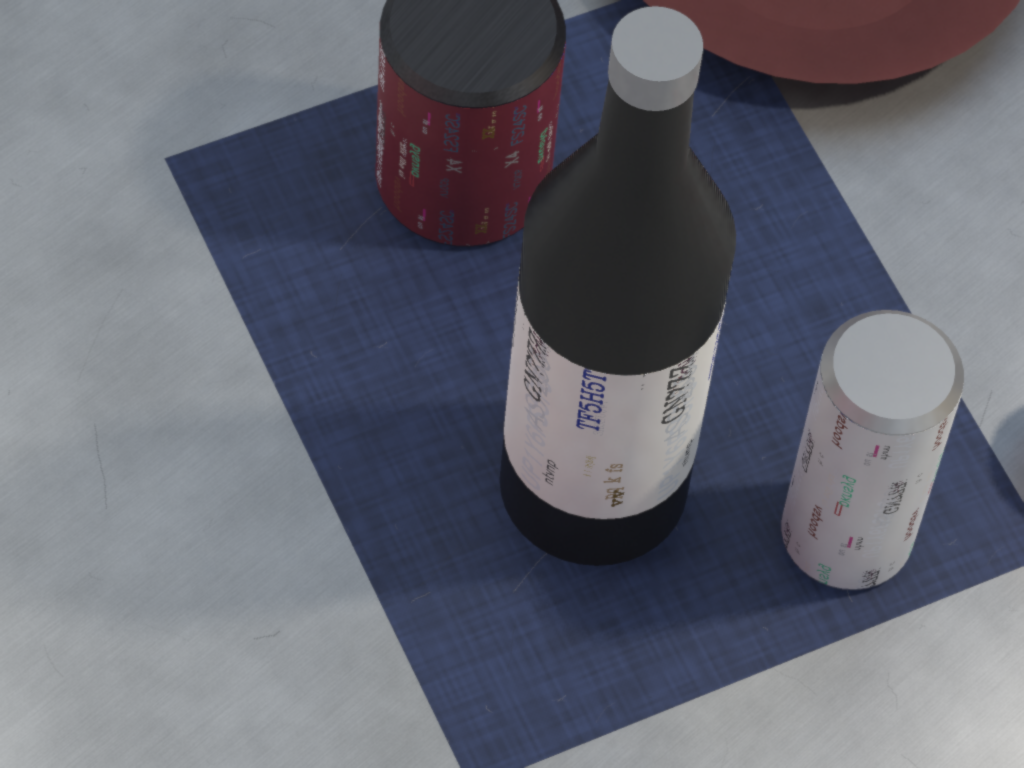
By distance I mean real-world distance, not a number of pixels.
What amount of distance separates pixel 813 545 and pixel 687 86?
0.276 metres

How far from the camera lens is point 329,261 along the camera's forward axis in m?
1.455

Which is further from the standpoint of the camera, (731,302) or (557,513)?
(731,302)

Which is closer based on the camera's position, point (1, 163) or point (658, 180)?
point (658, 180)

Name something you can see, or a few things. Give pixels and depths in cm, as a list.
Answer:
- bottle (618, 313): 122.6 cm

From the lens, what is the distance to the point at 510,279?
57.27 inches

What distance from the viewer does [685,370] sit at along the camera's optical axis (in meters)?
1.272

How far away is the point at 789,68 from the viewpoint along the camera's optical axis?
1.489 meters

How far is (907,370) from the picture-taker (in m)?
1.286

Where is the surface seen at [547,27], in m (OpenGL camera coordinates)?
(0.014, 0.141, -1.385)

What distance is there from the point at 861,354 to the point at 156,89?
0.366m

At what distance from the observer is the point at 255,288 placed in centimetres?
144.6

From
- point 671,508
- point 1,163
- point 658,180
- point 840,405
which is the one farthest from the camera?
point 1,163

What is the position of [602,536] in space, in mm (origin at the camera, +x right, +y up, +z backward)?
(35, -60, -1368)

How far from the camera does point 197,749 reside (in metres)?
1.342

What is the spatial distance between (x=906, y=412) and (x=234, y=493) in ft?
0.932

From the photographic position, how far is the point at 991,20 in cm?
150.5

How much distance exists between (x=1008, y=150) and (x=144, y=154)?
1.208ft
